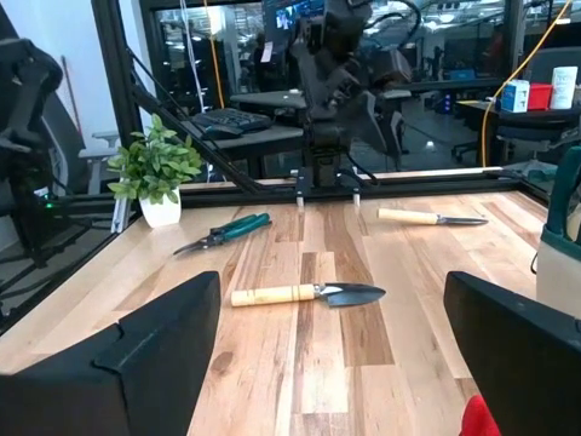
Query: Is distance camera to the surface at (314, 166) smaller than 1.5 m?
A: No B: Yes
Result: B: Yes
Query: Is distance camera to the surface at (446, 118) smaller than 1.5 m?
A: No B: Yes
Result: A: No
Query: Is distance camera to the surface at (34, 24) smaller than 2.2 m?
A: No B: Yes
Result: A: No
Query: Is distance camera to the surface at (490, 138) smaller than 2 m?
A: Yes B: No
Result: B: No
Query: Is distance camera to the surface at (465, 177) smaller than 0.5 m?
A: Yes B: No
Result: B: No
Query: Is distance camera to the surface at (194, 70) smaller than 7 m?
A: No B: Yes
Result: B: Yes
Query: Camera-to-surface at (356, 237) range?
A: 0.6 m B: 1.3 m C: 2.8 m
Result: A: 0.6 m
